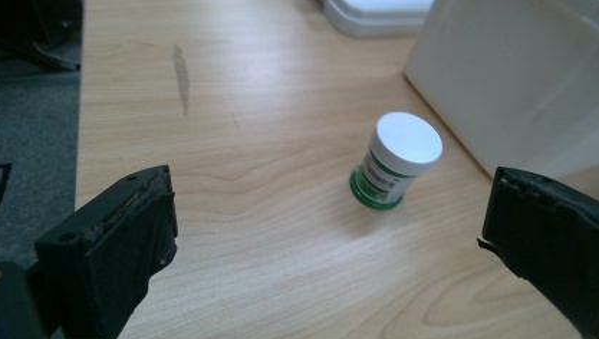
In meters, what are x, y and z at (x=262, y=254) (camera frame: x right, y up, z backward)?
(-0.021, -0.049, -0.178)

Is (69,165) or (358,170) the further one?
(69,165)

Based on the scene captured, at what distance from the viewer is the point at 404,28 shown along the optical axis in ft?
1.160

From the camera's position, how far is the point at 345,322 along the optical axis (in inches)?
6.45

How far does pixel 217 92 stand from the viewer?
0.828 feet

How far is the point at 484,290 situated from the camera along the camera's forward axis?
18.9cm

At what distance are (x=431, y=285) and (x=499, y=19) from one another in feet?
0.586

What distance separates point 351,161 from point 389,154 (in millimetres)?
61

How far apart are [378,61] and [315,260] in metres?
0.230

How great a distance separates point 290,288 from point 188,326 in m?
0.054

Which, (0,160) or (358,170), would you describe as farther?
(0,160)

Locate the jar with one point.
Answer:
(394,170)

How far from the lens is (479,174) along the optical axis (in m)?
0.249

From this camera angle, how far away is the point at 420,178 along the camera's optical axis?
23.5 cm

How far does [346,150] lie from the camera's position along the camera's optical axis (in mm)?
240

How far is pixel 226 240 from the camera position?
0.589 ft

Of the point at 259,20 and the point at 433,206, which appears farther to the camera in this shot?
the point at 259,20

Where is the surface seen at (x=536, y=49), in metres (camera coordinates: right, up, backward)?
(0.145, 0.073, -0.191)
